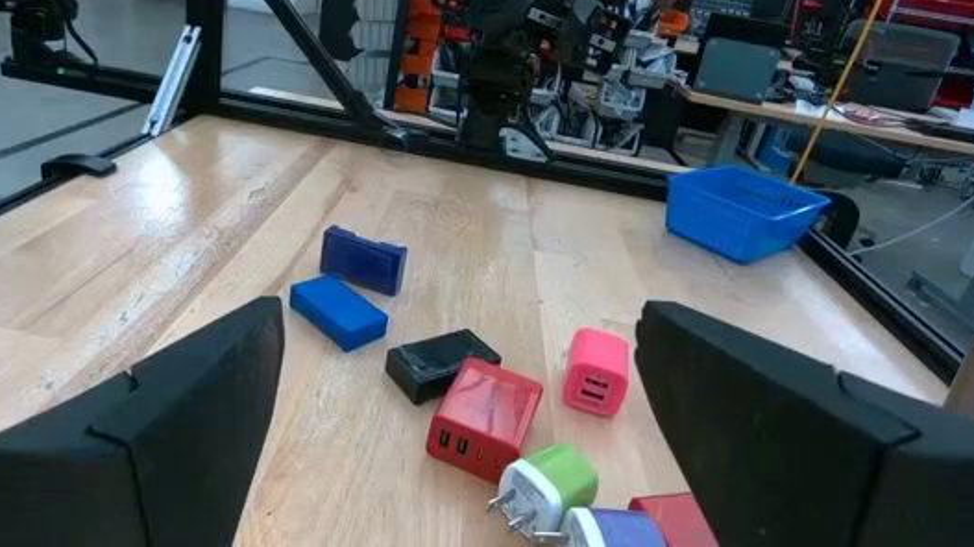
Query: First claim: the red block at (673, 509) is not nearer the camera than the blue block at (324, 298). Second claim: the blue block at (324, 298) is not nearer the camera than the red block at (673, 509). Which is accurate, the first claim or the second claim?
A) the first claim
B) the second claim
Result: B
Query: Going sideways from the right border of the picture to the red block at (673, 509), would the path cross the red plug adapter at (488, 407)'s horizontal position?
A) yes
B) no
Result: B
Query: Suppose a robot drags the red block at (673, 509) a little to the right. Relative to the image, is that away from the centre or toward the centre?
A) away from the centre
B) toward the centre
Result: A
Query: If a divider were set up midway between the red plug adapter and the blue block at (324, 298), which compartment would the blue block at (324, 298) end up in, from the camera's view: right or left?
A) right
B) left
Result: B
Query: If you trim the photo inward from its right edge, which gets cut off first, the blue block at (324, 298) or the green block at (557, 461)?
A) the blue block
B) the green block
Result: B
Query: Calling sorted(objects, key=lambda o: o.y) on pixel coordinates with y pointing down, which is first, the blue block at (324, 298) or the red block at (673, 509)?
A) the blue block
B) the red block
Result: A
